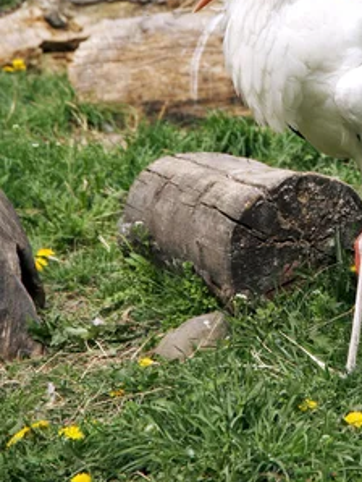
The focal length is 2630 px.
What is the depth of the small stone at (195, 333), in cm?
827.3
